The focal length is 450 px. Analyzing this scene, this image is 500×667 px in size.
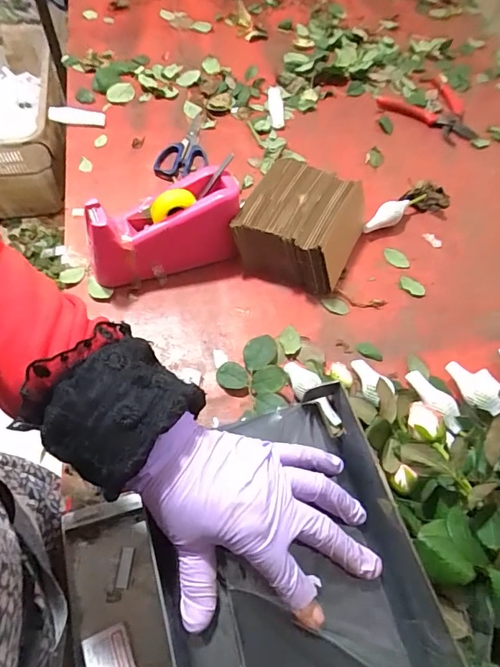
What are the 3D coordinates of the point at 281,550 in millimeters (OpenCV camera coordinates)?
(20, 138, 287)

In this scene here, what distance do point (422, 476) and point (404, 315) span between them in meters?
0.240

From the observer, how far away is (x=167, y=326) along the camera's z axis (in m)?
0.579

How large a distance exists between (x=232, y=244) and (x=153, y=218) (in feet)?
0.360

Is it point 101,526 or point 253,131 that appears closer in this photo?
point 101,526

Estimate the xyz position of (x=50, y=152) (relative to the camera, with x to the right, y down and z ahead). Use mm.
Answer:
(-633, -574, 1435)

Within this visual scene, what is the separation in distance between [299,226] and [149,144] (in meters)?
0.343

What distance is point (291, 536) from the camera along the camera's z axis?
29.3cm

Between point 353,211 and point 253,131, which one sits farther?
point 253,131

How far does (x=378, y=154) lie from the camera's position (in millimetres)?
748

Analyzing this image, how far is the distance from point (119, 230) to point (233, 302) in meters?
0.168

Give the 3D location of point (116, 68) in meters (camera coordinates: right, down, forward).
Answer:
(-0.247, -0.491, 0.838)

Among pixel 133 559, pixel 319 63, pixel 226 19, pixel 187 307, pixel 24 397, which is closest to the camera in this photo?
pixel 24 397

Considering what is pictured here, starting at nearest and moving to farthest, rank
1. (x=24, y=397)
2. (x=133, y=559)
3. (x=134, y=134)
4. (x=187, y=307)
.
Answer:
(x=24, y=397) → (x=133, y=559) → (x=187, y=307) → (x=134, y=134)

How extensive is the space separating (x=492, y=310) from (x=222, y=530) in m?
0.499

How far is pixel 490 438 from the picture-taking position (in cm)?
38.7

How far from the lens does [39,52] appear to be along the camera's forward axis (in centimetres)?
181.6

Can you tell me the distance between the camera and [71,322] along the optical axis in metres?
0.303

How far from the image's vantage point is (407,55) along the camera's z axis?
0.891 m

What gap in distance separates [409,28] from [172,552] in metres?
1.042

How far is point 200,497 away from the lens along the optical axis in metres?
0.282

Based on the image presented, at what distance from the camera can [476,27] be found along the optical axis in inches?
36.09

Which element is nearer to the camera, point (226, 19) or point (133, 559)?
point (133, 559)
